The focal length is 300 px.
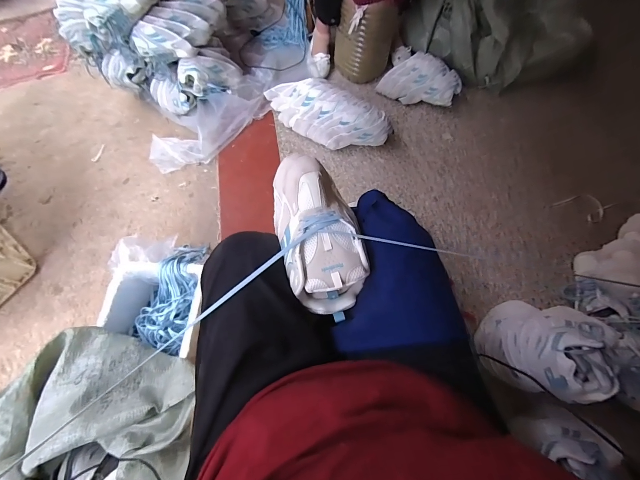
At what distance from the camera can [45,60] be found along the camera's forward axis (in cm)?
139.7

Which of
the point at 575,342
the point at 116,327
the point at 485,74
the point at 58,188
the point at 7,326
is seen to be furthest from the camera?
the point at 485,74

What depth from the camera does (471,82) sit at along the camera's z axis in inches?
48.44

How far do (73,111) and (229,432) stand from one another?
1.483 metres

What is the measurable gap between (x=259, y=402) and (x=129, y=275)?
23.44 inches

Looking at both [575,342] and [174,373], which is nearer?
[575,342]

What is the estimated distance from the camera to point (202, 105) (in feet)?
3.695

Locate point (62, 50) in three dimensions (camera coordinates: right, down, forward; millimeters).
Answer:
(-1211, -893, 1423)

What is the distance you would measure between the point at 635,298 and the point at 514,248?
306mm

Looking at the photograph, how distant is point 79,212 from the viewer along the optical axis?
1054 millimetres

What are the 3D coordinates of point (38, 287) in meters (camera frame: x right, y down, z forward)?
(-0.892, 0.150, 0.959)

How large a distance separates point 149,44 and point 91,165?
0.488 meters

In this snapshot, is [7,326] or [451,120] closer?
[7,326]

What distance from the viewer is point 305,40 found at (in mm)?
1292

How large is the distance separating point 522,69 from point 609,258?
0.830 m

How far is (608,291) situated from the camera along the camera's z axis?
2.435 feet

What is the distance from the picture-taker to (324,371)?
374 mm

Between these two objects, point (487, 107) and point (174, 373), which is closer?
point (174, 373)

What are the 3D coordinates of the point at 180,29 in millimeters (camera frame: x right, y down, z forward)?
(-453, -680, 980)

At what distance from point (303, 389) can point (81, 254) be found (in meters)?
0.992

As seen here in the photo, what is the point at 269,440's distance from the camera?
0.301 meters

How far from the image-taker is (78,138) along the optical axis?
1.180 metres

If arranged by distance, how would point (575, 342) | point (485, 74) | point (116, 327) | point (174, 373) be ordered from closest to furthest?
point (575, 342) < point (174, 373) < point (116, 327) < point (485, 74)
